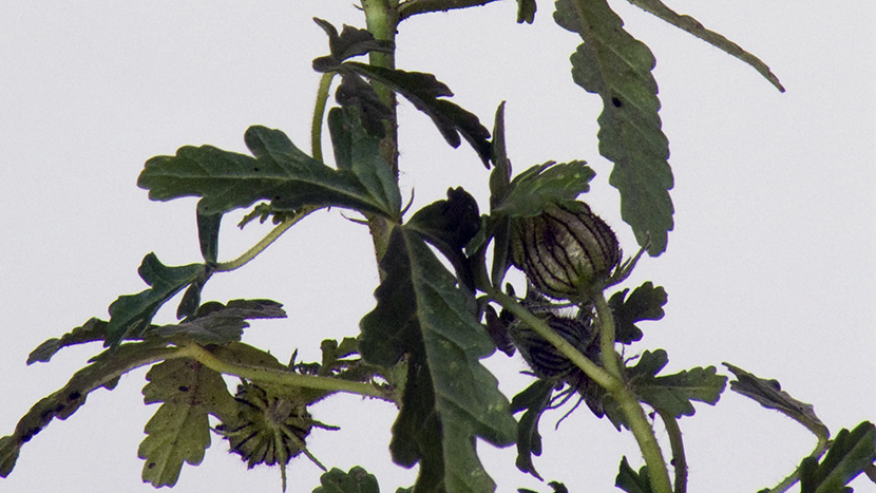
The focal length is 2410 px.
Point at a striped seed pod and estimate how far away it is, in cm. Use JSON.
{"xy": [566, 251], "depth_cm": 33.2}
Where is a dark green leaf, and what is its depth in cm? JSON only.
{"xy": [440, 413], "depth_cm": 29.3}
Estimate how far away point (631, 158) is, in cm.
33.8
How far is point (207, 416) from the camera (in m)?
0.352
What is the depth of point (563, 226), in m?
0.334
